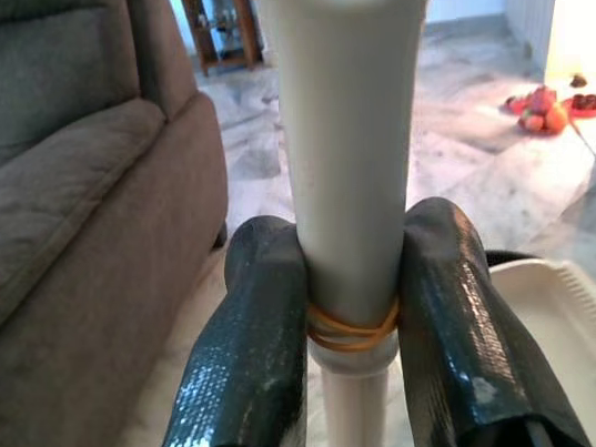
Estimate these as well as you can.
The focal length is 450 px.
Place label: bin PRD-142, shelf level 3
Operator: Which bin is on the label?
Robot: The label says bin PRD-142.
Operator: Which is farther away in this picture, the point at (589, 176) or the point at (400, 250)?
Robot: The point at (589, 176).
Operator: If you stretched a string from the spot at (349, 169) straight to the point at (589, 176), how long would it be? Measure in cm.
Robot: About 158.1 centimeters.
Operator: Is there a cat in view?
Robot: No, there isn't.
Operator: Let me know the depth of the spot at (349, 169). Measure in cm.
Robot: About 7.0 centimeters.
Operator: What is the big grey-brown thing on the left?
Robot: A sofa or armchair.
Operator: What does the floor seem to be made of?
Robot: It looks like marble or marble-patterned tile.
